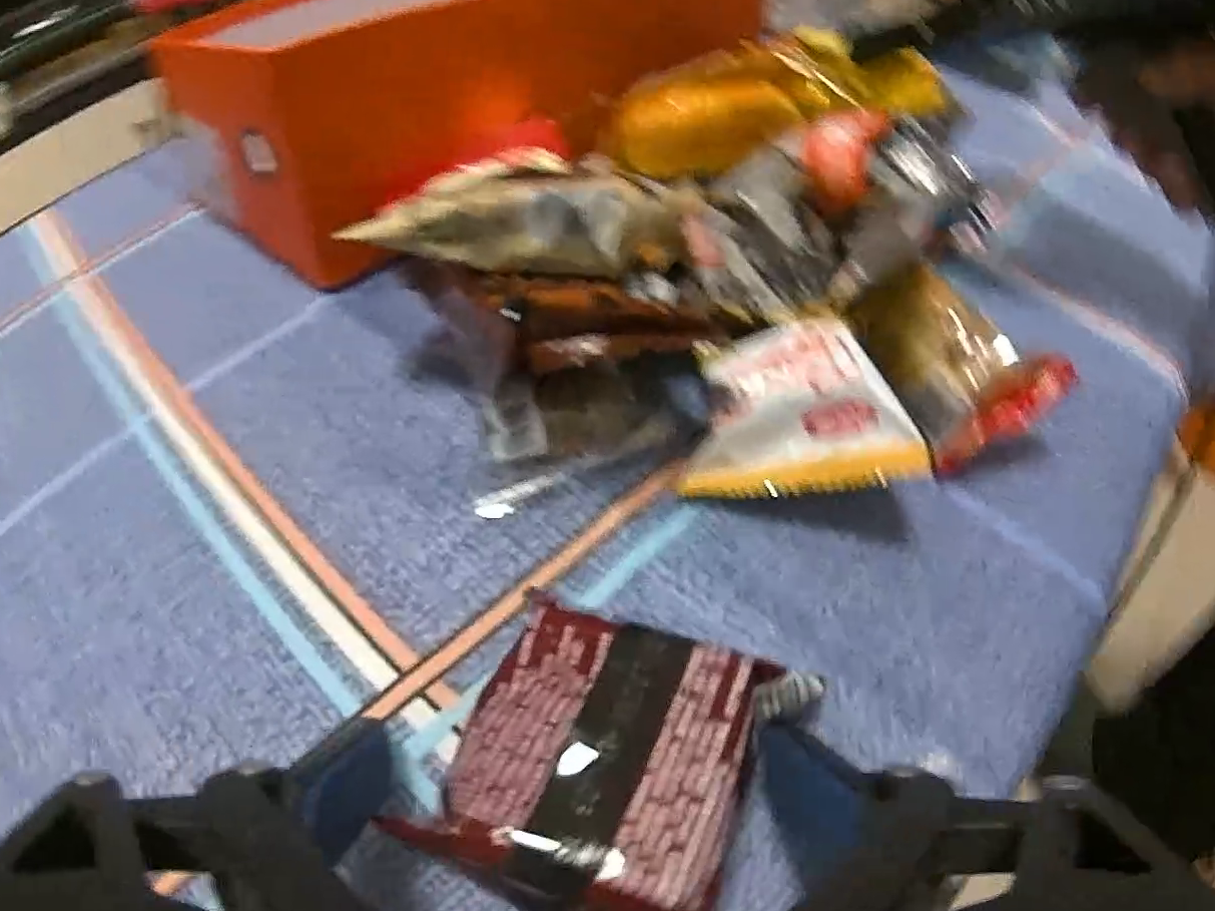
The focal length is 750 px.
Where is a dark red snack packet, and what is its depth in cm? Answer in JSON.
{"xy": [598, 773], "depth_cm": 13.5}
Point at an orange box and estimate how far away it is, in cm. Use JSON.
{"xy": [309, 94], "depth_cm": 20.2}
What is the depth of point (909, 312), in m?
0.215
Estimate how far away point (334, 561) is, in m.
0.190
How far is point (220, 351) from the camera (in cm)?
24.9
